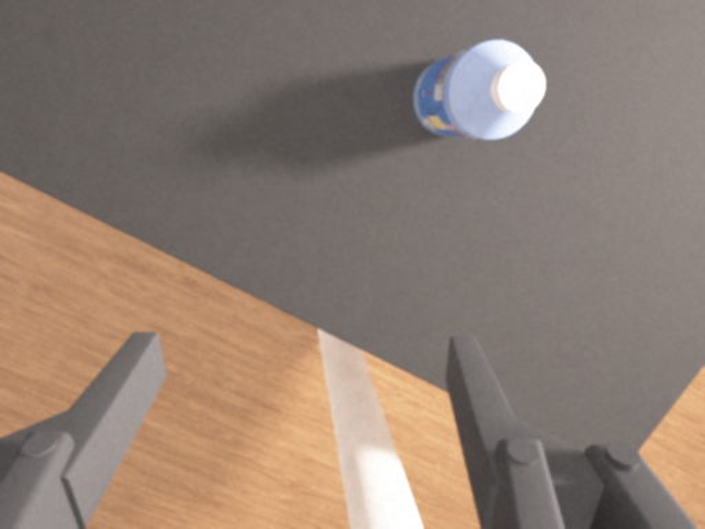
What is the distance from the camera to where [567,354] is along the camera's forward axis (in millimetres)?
542

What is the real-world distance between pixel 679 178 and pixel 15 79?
0.609 metres

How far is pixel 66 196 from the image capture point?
0.432 meters

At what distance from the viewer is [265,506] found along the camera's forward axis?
154.0cm

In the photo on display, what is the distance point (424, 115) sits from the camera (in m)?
0.428

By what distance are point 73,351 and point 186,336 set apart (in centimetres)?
29.3

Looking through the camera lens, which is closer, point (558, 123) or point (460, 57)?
point (460, 57)

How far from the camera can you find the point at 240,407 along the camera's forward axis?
143.8 centimetres

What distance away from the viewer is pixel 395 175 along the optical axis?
0.465 m

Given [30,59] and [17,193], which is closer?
[30,59]

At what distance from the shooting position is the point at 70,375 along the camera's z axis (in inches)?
53.05

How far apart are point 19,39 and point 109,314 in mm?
1041

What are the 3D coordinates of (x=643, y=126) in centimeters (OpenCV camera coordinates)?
(28.0, -13.3, 48.3)

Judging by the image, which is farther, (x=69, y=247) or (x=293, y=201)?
(x=69, y=247)

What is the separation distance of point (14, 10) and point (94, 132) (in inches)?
4.07

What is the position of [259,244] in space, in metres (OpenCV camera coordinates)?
(-0.086, -0.019, 0.466)

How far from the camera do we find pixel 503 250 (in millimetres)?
499

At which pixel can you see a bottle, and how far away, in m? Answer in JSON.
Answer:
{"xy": [479, 91], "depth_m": 0.335}
